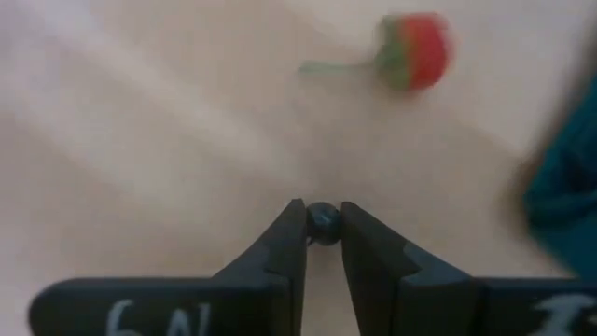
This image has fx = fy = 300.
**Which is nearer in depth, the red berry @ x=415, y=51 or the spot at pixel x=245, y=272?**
spot at pixel x=245, y=272

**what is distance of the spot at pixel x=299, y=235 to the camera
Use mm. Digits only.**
78

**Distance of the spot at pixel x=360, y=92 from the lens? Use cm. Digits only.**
11.6

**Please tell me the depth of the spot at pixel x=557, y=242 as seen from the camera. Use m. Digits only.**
0.103

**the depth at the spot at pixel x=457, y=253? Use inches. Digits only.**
4.3

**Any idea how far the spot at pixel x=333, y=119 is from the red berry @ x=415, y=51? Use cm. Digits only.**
3.7

